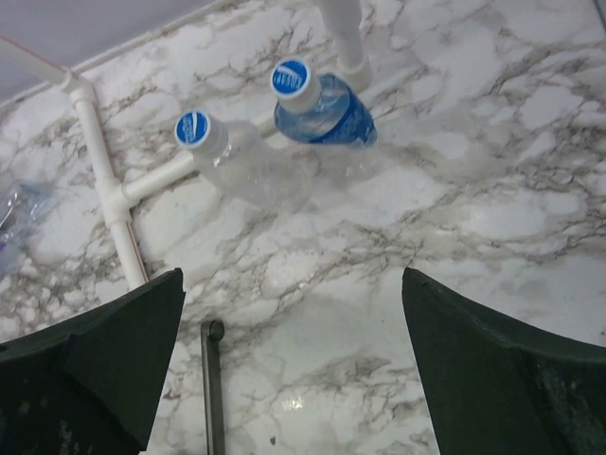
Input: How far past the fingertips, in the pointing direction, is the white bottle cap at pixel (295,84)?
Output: 0.149 m or so.
